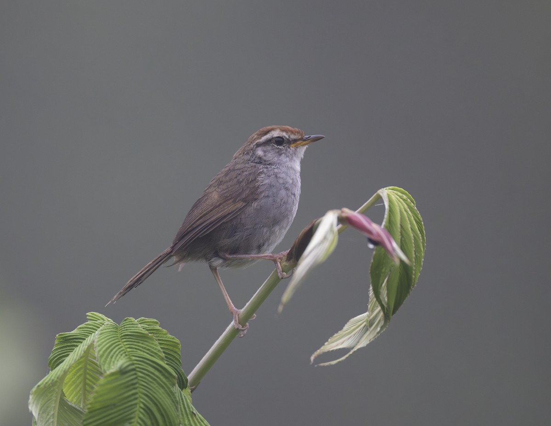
> I'm wondering how far the green leaf at (385, 275) is from the green stem at (249, 313). I need it in centimetres.
5.5
> Judging by the image, how wide do you think the green stem at (249, 313) is (centimetres)?
0.4
> How much length does the green stem at (249, 313) have (centimetres)?
10.2
